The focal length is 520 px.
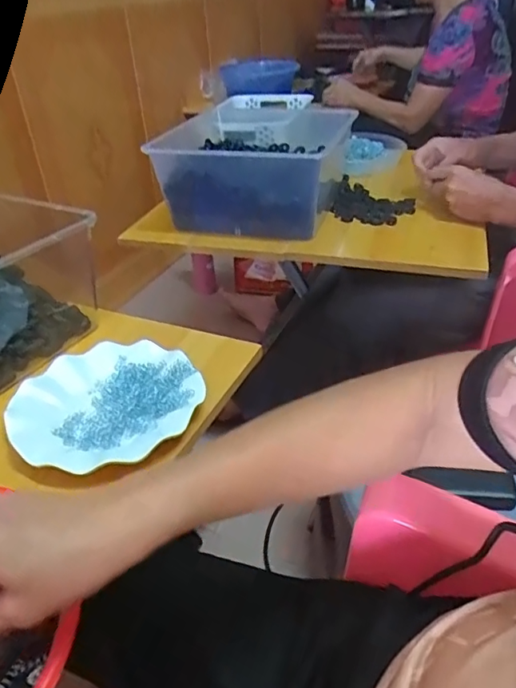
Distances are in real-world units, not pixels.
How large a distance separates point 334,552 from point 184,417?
0.41 m

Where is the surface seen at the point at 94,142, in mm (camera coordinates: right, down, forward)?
(-461, -570, 1478)

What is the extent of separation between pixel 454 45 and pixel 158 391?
1396 millimetres

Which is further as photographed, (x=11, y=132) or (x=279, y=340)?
(x=11, y=132)

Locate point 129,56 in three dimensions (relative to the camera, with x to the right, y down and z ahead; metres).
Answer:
(-0.352, -0.785, 1.426)

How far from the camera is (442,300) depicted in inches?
34.40

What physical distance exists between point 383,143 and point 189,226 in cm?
56.9

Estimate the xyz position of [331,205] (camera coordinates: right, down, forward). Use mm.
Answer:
(136, -255, 964)

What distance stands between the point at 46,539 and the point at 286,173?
0.63m

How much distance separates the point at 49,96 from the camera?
1.35 meters

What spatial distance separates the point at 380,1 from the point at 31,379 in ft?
6.57

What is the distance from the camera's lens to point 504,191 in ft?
2.67

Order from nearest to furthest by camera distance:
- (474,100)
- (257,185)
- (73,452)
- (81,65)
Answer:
(73,452) → (257,185) → (81,65) → (474,100)

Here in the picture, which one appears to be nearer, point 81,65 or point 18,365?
point 18,365

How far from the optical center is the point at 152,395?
52.9cm

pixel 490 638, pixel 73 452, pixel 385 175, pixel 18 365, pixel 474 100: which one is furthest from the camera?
pixel 474 100

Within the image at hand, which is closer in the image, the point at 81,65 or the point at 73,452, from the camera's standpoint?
the point at 73,452

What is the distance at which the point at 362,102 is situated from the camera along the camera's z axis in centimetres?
155.8

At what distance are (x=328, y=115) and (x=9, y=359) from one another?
0.72m

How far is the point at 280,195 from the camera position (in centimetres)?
80.8

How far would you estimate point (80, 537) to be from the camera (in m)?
0.28

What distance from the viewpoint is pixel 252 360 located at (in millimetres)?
629

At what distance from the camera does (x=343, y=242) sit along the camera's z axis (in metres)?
0.93
